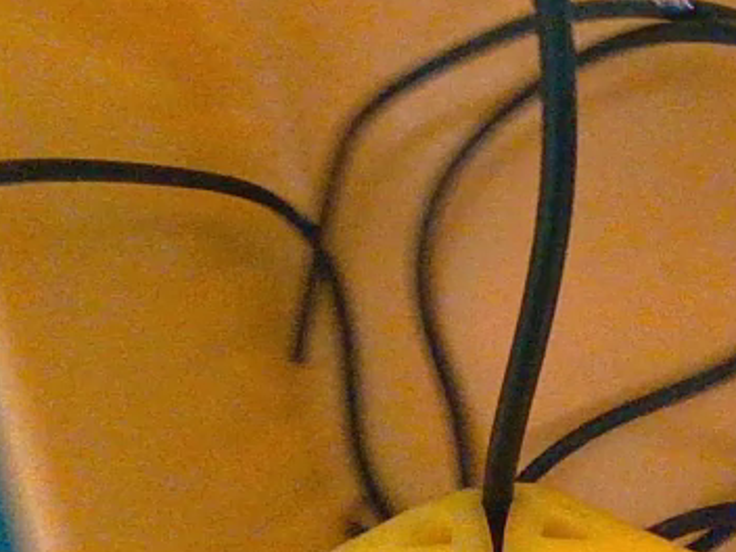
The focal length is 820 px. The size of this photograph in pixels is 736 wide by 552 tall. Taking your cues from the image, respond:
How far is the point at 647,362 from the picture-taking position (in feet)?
0.450

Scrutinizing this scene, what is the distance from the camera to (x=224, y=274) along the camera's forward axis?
0.492 feet

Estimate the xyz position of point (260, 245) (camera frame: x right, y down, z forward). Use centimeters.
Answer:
(-2.0, -0.6, 15.9)

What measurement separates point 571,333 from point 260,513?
2.40 inches

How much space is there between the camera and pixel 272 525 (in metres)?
0.144

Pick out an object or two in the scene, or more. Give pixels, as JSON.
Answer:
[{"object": "looped black strand", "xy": [557, 139]}]

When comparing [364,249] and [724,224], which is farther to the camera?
[364,249]

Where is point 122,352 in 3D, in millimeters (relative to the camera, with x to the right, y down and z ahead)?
(-36, 11, 128)

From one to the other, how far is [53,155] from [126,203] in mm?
14

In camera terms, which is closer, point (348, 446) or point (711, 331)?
point (711, 331)

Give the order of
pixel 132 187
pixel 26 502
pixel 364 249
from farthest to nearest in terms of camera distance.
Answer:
pixel 364 249
pixel 132 187
pixel 26 502

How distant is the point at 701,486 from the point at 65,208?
111 millimetres

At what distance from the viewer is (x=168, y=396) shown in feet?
0.435

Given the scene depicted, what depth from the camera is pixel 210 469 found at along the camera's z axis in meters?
0.136

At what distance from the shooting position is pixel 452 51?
14.6cm

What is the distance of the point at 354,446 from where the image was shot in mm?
160

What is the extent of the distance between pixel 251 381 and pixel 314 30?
2.64 inches

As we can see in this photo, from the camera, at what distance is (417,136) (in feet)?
0.496
